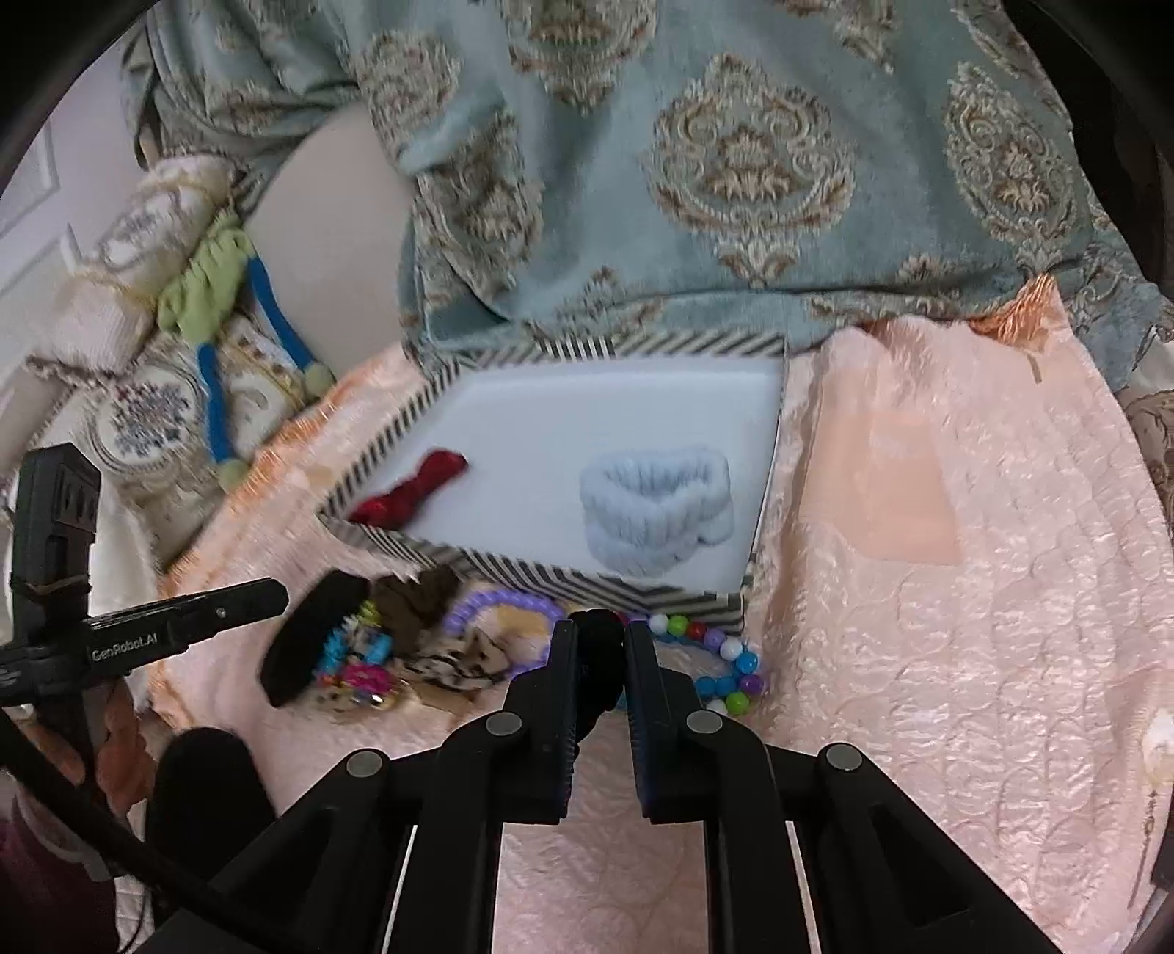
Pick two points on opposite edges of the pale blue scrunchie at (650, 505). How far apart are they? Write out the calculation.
Physical size ≈ 7.4 cm
Edges: (585, 519), (731, 505)
Apparent size = √((731 - 585)² + (519 - 505)²) = 147 px
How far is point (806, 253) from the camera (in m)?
0.337
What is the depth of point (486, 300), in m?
0.500
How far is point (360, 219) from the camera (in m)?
0.528
